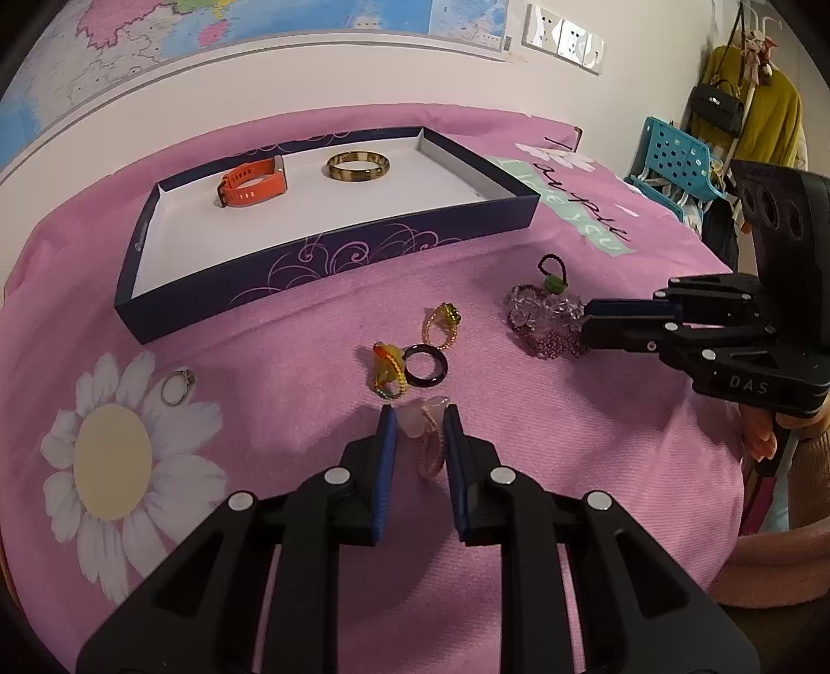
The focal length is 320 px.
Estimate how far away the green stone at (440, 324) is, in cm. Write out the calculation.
Physical size: about 1.8 cm
Edge pixels: (425, 318), (457, 331)
Size in pixels = sqrt((457 - 425)^2 + (331 - 318)^2) = 35 px
Distance = focal length * physical size / size in pixels = 320 * 1.8 / 35 = 16.5 cm
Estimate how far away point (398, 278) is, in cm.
18.6
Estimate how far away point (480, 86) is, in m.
0.387
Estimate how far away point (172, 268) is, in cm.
17.0
